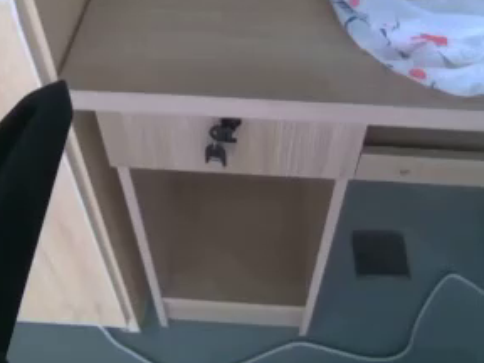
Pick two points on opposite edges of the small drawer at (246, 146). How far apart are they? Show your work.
Actual size ≈ 28.6 cm
Opposite edges: (103, 139), (358, 152)
Size in pixels = √((358 − 103)² + (152 − 139)²) = 255 px
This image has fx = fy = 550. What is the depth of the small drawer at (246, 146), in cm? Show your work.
Depth = focal length × actual size / size in pixels = 550 × 28.6 / 255 = 61.7 cm
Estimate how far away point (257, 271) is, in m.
1.020
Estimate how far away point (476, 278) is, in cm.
112.0
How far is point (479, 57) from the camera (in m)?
0.537
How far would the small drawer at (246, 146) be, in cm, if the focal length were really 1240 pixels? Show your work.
Depth = focal length × actual size / size in pixels = 1240 × 28.6 / 255 = 139.1 cm
